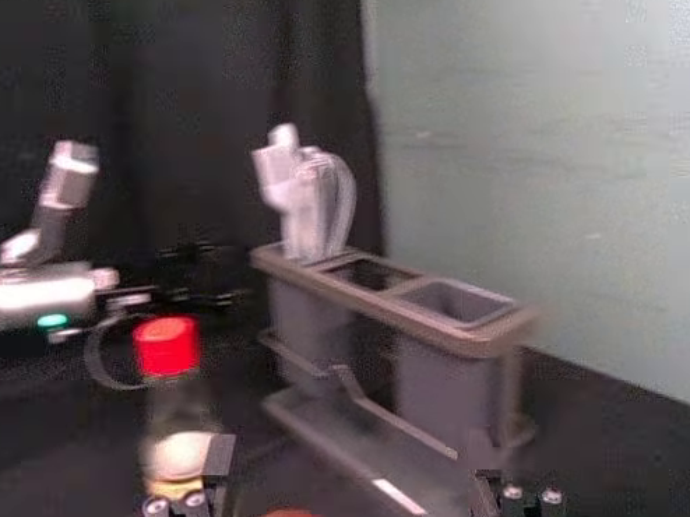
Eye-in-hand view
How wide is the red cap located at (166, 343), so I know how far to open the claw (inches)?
1.3
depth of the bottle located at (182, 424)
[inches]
12.8
